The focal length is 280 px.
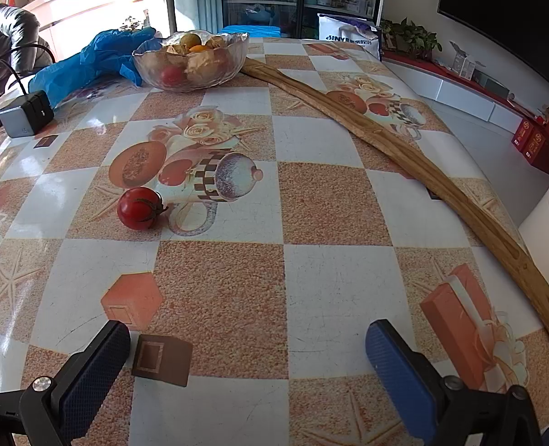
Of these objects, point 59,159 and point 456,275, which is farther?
point 59,159

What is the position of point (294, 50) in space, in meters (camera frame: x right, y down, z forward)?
(0.037, -0.266, 0.372)

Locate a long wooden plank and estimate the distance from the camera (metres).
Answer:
(413,152), 0.191 metres

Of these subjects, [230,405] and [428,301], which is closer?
[230,405]

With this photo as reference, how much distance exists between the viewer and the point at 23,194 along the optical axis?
15.3 cm

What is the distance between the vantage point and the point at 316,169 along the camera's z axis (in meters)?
0.182

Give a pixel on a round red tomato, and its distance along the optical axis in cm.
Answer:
(139, 208), 12.8 cm

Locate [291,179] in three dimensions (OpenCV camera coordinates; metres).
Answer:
(0.011, -0.027, 0.173)

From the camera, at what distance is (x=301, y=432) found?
0.085 m

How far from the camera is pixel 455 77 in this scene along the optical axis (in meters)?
1.450

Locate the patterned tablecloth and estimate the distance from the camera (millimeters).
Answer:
(327,298), 124 millimeters

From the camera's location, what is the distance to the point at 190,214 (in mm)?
149

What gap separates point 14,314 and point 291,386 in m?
0.149

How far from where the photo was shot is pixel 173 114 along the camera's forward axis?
222 mm

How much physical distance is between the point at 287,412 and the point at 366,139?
0.625ft

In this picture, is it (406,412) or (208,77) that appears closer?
(406,412)

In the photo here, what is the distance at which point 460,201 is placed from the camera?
161 mm

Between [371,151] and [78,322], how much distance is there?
0.221 metres

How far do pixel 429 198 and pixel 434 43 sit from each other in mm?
2008

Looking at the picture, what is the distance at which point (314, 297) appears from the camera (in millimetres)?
124
